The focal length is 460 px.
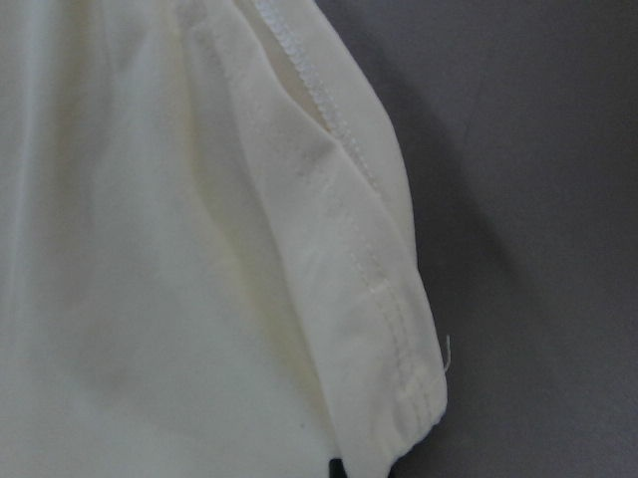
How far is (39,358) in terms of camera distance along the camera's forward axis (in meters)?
0.180

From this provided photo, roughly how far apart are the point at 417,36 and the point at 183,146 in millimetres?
96

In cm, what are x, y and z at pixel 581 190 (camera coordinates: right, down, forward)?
(9.6, -1.7, 17.0)

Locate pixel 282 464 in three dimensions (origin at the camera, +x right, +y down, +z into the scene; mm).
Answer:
(-13, 80, 161)

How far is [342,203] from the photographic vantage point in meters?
0.160

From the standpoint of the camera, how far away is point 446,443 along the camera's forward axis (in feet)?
0.593

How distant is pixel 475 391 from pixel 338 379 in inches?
2.43

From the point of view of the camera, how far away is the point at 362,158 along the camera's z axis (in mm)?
164

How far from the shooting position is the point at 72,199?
182 mm

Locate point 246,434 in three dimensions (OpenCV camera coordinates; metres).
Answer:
(-0.026, 0.071, 0.165)

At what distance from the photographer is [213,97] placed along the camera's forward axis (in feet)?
0.589

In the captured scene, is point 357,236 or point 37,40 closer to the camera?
point 357,236

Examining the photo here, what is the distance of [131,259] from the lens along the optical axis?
0.584 ft

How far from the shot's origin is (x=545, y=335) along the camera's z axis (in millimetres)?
175

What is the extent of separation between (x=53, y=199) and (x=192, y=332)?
0.077m

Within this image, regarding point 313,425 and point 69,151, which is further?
point 69,151

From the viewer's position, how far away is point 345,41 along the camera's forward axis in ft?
0.563

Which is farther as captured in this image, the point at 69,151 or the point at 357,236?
the point at 69,151

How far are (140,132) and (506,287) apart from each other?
153mm

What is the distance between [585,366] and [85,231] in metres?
0.200

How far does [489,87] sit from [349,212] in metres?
0.070
